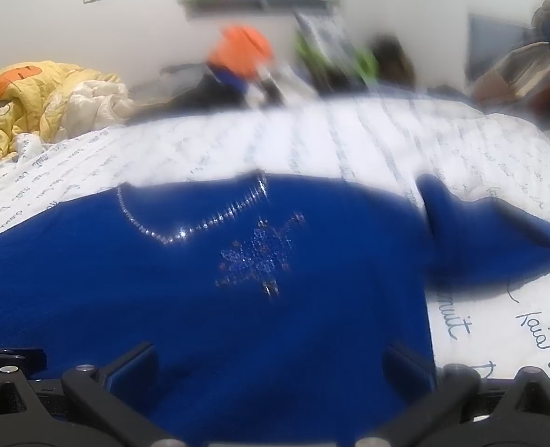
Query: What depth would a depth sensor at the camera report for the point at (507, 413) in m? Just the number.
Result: 0.06
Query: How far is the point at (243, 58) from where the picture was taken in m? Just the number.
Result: 1.46
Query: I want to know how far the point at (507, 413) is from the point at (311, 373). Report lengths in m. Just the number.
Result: 0.11
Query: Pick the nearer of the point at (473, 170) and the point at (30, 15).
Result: point at (473, 170)
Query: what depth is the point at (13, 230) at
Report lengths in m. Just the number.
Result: 0.36
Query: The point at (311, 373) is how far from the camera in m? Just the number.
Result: 0.16
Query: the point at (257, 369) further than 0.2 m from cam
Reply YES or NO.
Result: NO.
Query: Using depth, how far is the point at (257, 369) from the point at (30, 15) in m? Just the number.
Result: 2.50
